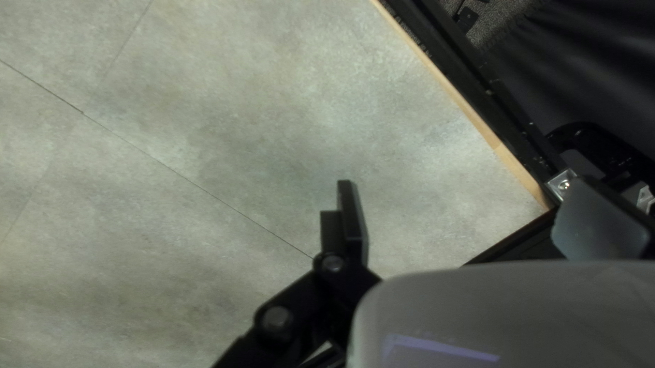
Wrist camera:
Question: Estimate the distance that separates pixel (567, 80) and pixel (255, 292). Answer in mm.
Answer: 842 millimetres

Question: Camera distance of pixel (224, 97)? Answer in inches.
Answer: 8.9 inches

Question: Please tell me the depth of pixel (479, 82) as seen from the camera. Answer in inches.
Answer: 9.1 inches

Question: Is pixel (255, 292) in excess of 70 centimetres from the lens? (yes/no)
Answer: no

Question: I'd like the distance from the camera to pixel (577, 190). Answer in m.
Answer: 0.141 metres

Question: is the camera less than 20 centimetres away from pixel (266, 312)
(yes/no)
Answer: yes

